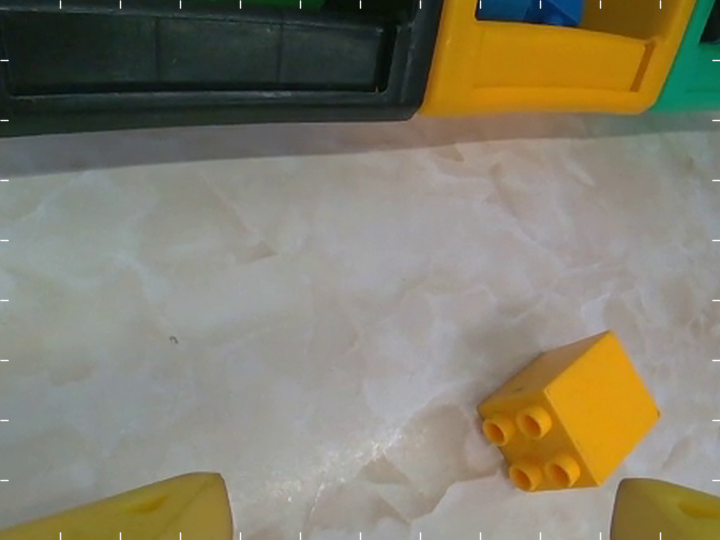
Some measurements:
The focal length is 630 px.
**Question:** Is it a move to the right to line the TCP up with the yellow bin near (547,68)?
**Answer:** yes

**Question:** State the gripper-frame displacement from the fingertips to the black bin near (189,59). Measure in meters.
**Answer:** left: 0.054, up: 0.054 and forward: 0.082

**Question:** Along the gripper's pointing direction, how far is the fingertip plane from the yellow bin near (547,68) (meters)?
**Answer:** 0.152

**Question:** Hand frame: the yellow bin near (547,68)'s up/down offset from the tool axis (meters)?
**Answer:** up: 0.043

